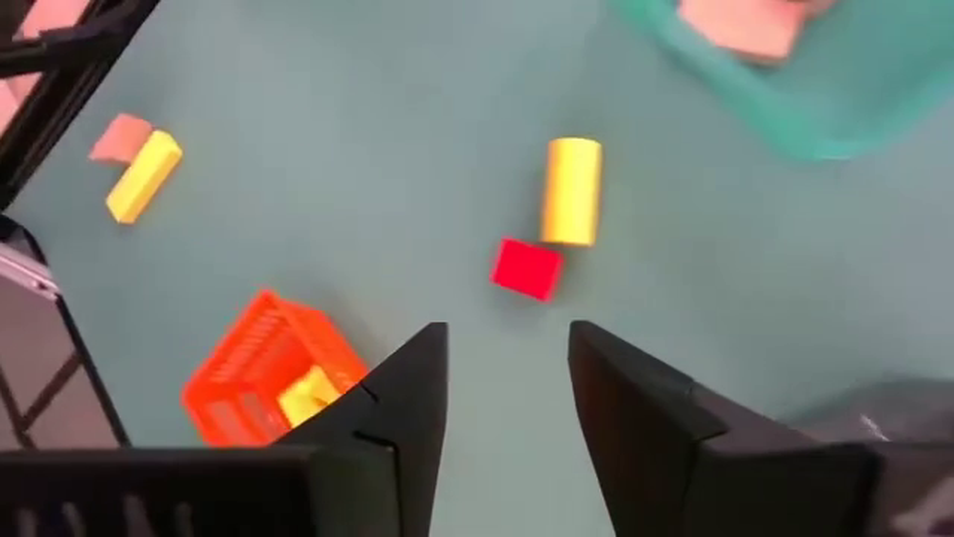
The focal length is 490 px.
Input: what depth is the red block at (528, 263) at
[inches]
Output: approx. 11.6 inches
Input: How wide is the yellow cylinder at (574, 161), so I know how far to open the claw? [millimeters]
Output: approx. 30 millimeters
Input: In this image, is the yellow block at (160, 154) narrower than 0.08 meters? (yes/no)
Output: yes
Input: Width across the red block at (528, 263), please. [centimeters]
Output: approx. 3.8 centimeters
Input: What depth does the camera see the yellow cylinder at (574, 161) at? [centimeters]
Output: approx. 28.0 centimeters
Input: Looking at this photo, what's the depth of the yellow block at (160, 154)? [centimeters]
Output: approx. 43.4 centimeters
